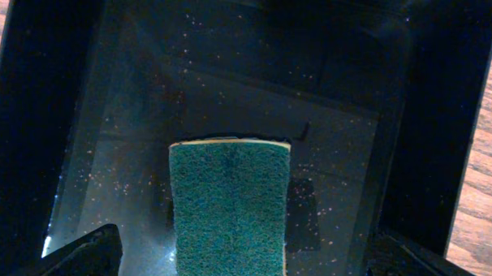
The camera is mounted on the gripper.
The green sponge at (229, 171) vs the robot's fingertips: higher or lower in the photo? higher
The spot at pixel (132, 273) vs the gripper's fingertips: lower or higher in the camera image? lower
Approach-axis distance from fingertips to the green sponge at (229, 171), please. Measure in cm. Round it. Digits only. 3
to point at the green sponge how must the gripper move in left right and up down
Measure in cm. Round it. left by 1 and up by 1
